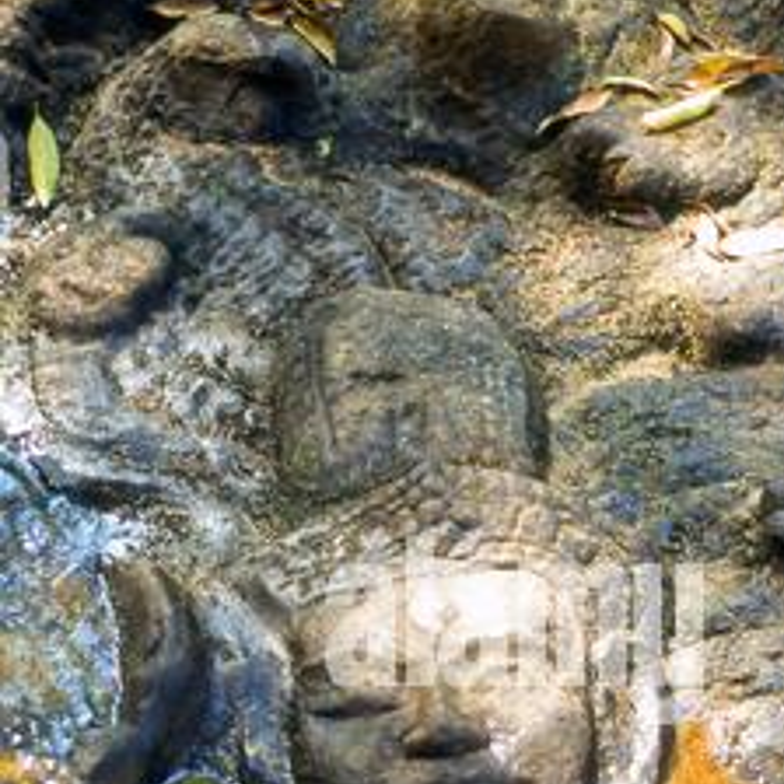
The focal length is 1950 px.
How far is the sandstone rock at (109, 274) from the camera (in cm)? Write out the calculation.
Endpoints: (27, 281), (171, 280)
Physical size ≈ 32.0 cm
Apparent size = √((171 − 27)² + (281 − 280)²) = 144 px
Distance from the camera = focal length × physical size / apparent size = 1950 × 32.0 / 144 = 433.3 cm
